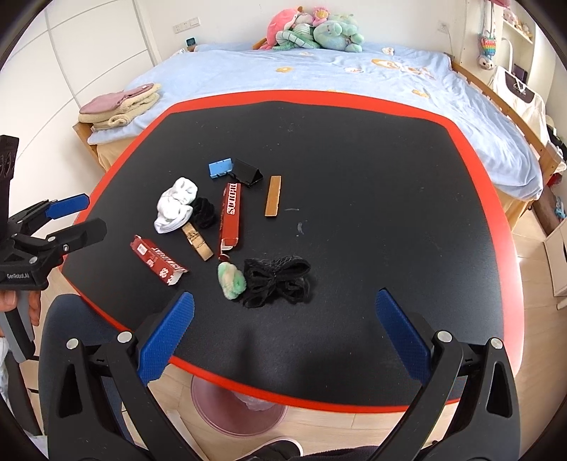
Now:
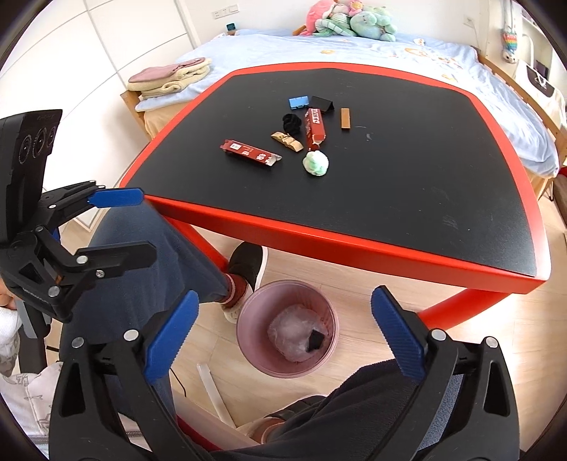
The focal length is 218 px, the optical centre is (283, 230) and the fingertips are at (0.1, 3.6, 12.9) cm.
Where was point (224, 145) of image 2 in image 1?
[133, 243]
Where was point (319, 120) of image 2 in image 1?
[235, 208]
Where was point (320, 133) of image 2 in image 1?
[231, 234]
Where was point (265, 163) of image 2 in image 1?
[167, 283]
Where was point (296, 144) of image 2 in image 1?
[204, 249]
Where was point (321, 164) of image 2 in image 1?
[232, 284]
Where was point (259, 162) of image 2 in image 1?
[162, 280]
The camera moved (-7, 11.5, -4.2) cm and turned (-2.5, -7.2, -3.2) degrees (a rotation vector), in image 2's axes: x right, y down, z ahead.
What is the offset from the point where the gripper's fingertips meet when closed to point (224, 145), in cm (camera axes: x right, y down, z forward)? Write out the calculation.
In image 1: (133, 243)
Lens distortion: too large to triangulate
Depth by eye ≈ 28.4 cm
Right of the camera ≈ -8.3 cm
Down from the camera ≈ -11.9 cm
Offset = (right, down, depth) - fingertips = (-8.3, -11.9, 28.4) - (0.1, 3.6, 12.9) = (-8.4, -15.5, 15.5) cm
Between the fingers? no
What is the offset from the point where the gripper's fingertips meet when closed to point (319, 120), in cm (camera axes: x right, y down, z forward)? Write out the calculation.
In image 1: (235, 208)
Lens distortion: too large to triangulate
Depth by eye ≈ 27.1 cm
Right of the camera ≈ 5.0 cm
Down from the camera ≈ -15.1 cm
Offset = (right, down, depth) - fingertips = (5.0, -15.1, 27.1) - (0.1, 3.6, 12.9) = (4.9, -18.7, 14.2) cm
Between the fingers? no
